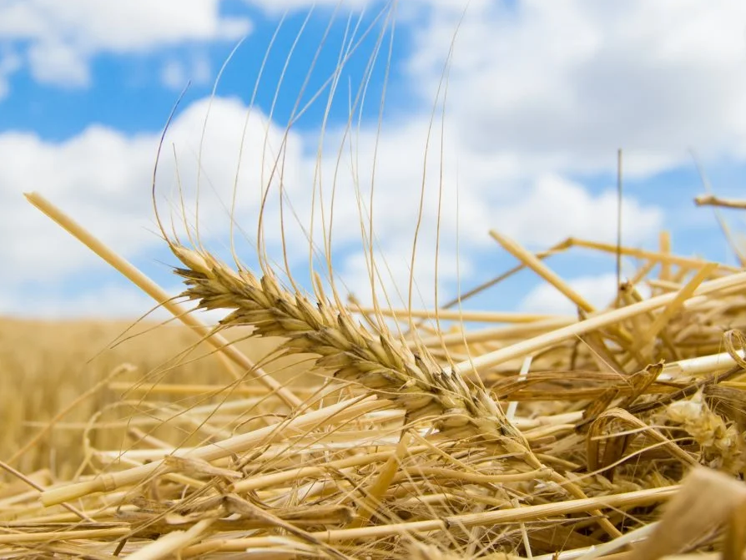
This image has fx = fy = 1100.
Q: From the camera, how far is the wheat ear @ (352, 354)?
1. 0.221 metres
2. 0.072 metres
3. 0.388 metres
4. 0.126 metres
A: 1
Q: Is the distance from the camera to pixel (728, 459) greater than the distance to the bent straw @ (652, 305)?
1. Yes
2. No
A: 2
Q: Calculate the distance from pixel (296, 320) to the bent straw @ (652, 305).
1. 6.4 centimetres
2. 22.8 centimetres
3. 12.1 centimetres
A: 3
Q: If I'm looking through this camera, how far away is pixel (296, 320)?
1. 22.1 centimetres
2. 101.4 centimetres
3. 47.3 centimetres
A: 1
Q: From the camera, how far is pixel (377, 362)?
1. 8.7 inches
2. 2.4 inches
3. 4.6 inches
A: 1
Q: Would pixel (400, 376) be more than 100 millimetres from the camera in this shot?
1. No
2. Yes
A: 2
